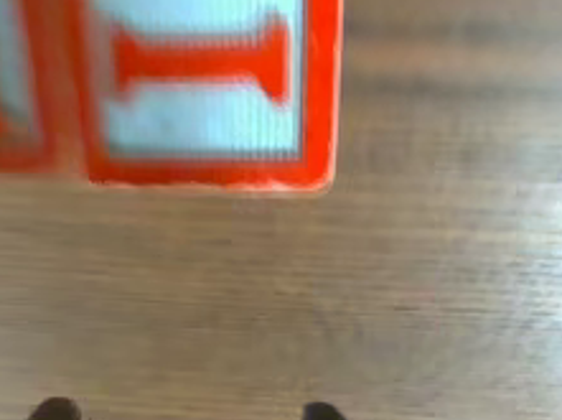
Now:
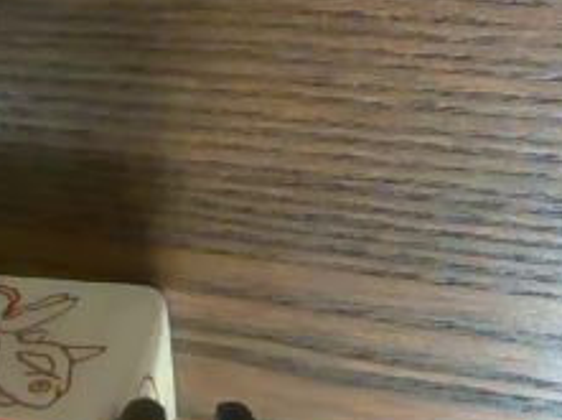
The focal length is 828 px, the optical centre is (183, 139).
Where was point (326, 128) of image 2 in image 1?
out of view
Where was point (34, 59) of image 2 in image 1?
out of view
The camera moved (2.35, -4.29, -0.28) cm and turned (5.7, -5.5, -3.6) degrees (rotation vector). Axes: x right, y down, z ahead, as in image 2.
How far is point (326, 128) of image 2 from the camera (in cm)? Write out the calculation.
Match in image 1: out of view, so can't triangulate
Estimated depth ~ 10.1 cm
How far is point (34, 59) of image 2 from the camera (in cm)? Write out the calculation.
Match in image 1: out of view, so can't triangulate
Estimated depth ~ 10.7 cm
